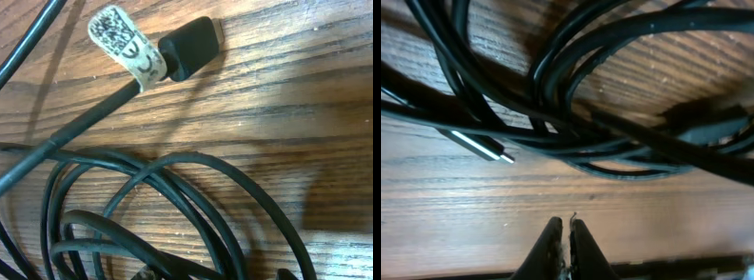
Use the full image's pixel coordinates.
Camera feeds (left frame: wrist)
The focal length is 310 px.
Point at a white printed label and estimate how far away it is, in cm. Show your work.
Position in the image: (116, 33)
Endpoints: (113, 59), (142, 33)
Size in the image = sqrt((142 - 113)**2 + (59 - 33)**2) = 39 px
True size ~ 1.0 cm
Distance from the camera = focal length * true size / size in the image = 310 * 1.0 / 39 = 7.9 cm
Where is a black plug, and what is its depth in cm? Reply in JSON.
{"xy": [192, 45], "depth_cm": 9.0}
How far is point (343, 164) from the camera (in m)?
0.100
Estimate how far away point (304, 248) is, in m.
0.106
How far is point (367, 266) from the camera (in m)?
0.106
